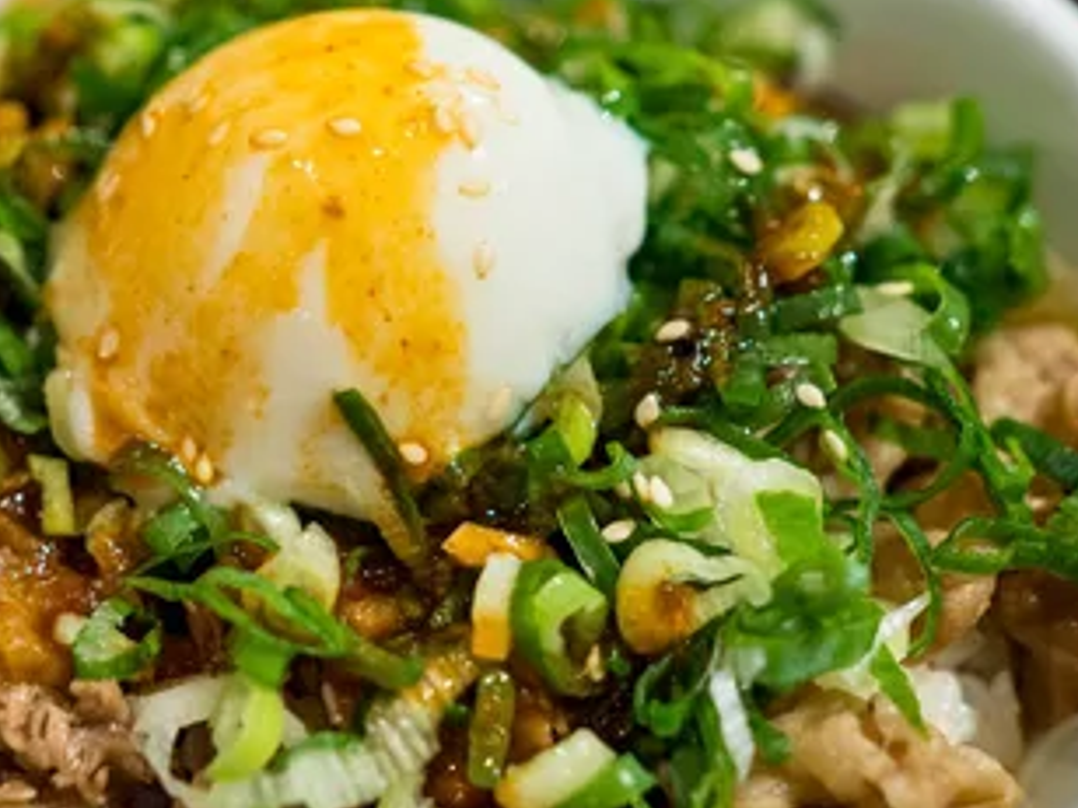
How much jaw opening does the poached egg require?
4.0 centimetres
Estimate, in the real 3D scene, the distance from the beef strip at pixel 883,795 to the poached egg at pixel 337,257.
6.1 centimetres
